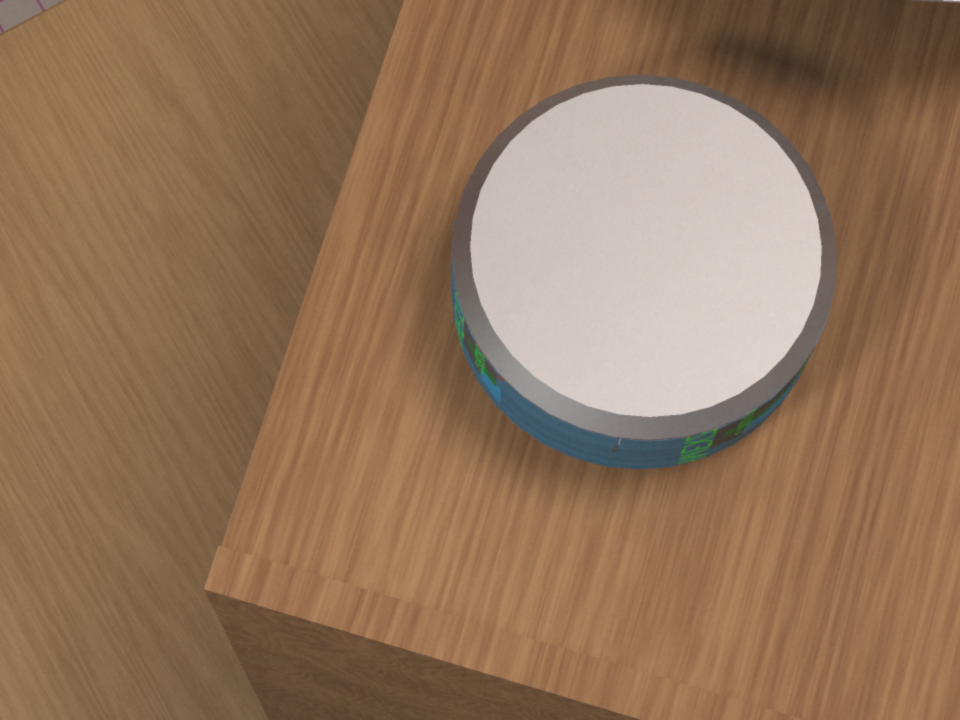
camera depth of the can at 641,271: 52.8 cm.
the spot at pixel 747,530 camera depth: 54.8 cm.
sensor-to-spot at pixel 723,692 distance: 53.8 cm.
